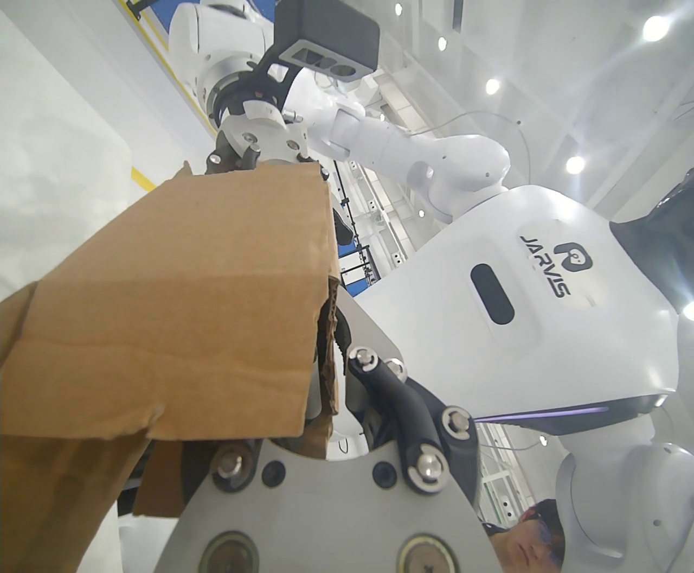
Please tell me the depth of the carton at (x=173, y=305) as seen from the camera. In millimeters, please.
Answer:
Approx. 57 millimeters.
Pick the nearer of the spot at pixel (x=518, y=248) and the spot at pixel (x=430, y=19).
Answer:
The spot at pixel (x=518, y=248).
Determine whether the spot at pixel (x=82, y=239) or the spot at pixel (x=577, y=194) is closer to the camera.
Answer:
The spot at pixel (x=82, y=239).
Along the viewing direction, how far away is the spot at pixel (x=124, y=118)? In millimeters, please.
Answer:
Approx. 1437 millimeters.
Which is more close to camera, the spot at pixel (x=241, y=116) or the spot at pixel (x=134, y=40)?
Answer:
The spot at pixel (x=241, y=116).
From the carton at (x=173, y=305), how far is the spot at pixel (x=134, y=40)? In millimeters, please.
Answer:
Approx. 2917 millimeters.
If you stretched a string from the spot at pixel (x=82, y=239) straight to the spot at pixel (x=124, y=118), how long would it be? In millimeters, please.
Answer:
Approx. 1726 millimeters.
